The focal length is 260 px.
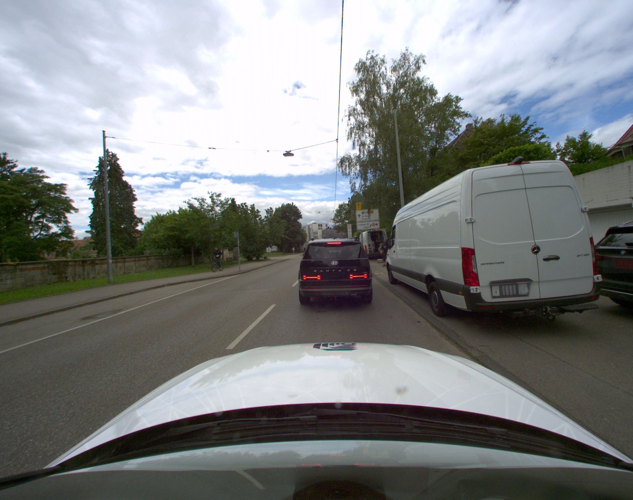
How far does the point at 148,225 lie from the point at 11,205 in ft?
66.8

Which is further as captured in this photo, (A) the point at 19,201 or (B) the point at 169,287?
(A) the point at 19,201

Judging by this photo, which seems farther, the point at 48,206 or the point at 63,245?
the point at 63,245

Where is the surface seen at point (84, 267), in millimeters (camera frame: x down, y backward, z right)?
(1038, -17211, -14232)

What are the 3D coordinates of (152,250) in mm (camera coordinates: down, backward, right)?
(16, -28103, -16699)

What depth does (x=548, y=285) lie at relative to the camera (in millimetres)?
3699

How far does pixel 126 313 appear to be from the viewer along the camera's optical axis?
7.80m

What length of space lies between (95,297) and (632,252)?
15.0 meters

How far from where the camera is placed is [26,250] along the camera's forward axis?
126 feet

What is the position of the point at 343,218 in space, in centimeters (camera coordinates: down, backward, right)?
(-754, -6362, 687)

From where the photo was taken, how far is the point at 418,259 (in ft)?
19.6

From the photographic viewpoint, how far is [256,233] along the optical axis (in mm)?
33197

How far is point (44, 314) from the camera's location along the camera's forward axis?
843cm

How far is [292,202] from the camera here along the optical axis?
61.5 metres

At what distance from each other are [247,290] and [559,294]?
880 centimetres

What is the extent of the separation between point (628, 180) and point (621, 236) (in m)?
5.62

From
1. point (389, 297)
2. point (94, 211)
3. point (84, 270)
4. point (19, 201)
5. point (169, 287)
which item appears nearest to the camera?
point (389, 297)

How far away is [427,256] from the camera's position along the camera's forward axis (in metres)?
5.39

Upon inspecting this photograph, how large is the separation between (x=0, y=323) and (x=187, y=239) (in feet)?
63.1

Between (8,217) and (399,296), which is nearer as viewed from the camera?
(399,296)

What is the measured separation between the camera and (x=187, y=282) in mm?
15254

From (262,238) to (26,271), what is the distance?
2072 centimetres

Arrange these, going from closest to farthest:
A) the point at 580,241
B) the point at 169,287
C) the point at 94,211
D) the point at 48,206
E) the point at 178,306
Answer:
the point at 580,241
the point at 178,306
the point at 169,287
the point at 48,206
the point at 94,211
